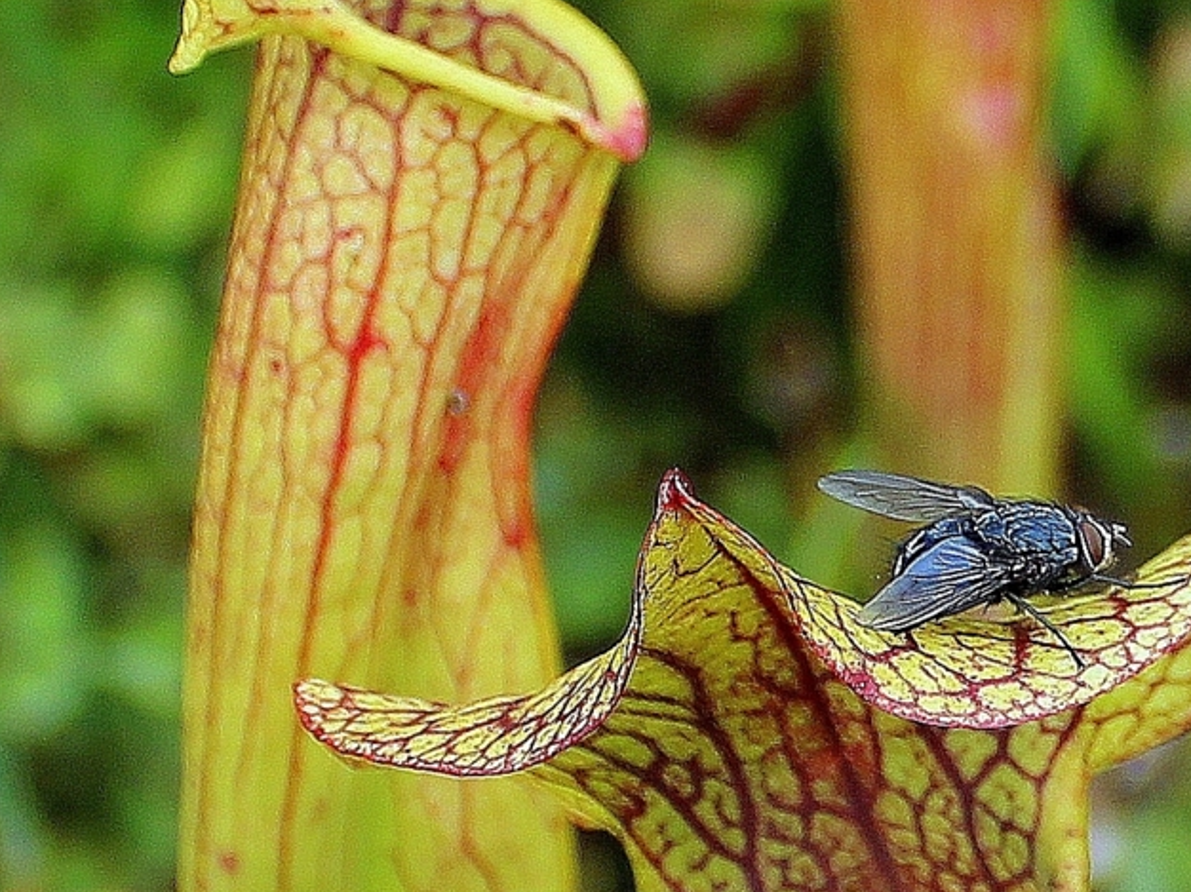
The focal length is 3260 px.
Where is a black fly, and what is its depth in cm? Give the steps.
Pixel: (976, 548)
Edges: (822, 491), (1108, 565)
Apparent span = sqrt((1108 - 822)^2 + (565 - 491)^2) = 295 px
Real span: about 1.2 cm
Depth = focal length * real span / apparent span = 3260 * 1.2 / 295 = 13.3 cm
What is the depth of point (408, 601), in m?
0.131
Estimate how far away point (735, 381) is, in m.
0.266
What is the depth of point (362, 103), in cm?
12.7
